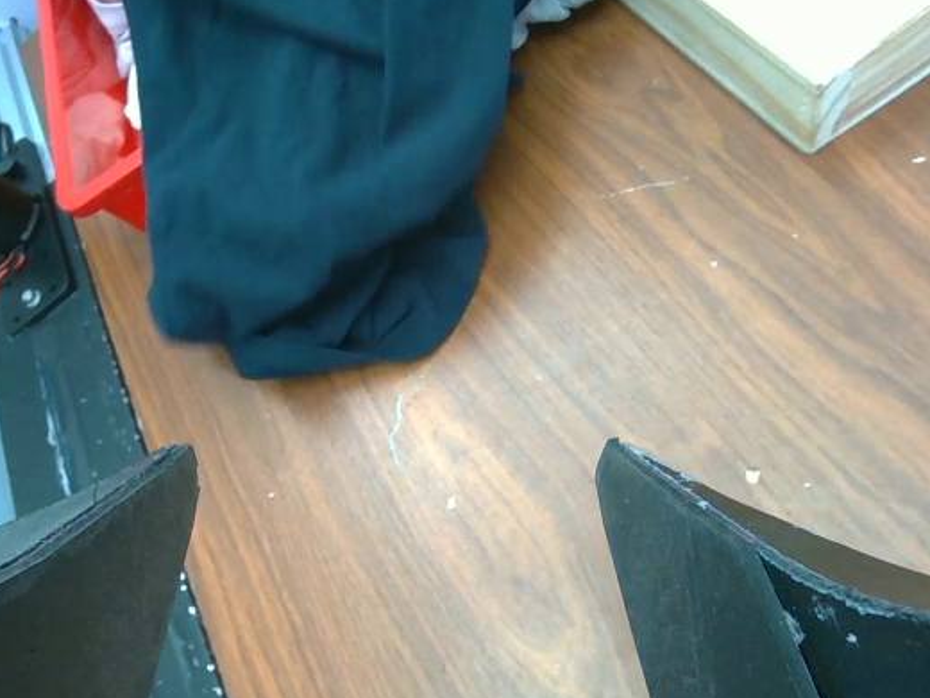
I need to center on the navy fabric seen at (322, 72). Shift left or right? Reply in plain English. With the gripper as reference, the navy fabric seen at (322, 72) sits to the left.
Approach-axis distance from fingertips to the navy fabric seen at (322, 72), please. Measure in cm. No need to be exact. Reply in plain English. Measured along the approach axis, the fingertips are short of the navy fabric seen at (322, 72) by 27cm.
